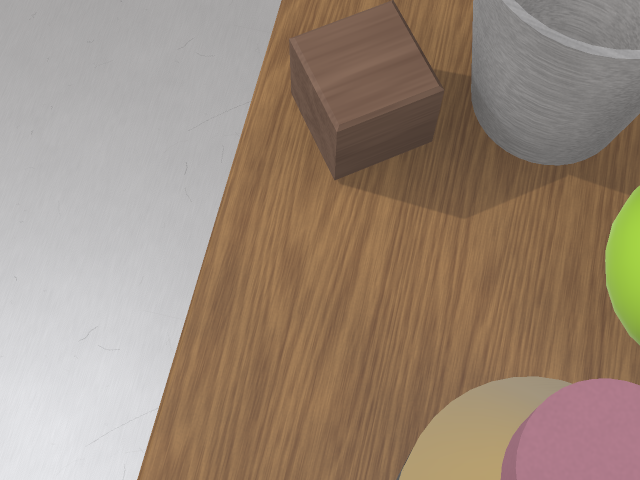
What's the camera's distance to the spot at pixel (533,100)?
(A) 0.313 m (B) 0.160 m
Answer: A
the depth at the cube near (364,89)?
(A) 0.050 m (B) 0.093 m (C) 0.326 m (D) 0.174 m
Answer: C
Along the viewing direction, how far away is the spot at pixel (582,87)?
(A) 0.527 m (B) 0.293 m
Answer: B
Which has the lower depth value, the spot at pixel (524,7) or the spot at pixel (595,54)?
(A) the spot at pixel (524,7) (B) the spot at pixel (595,54)
Answer: B
Please report the distance between the lens and the spot at pixel (592,143).
(A) 0.341 m (B) 0.608 m
Answer: A
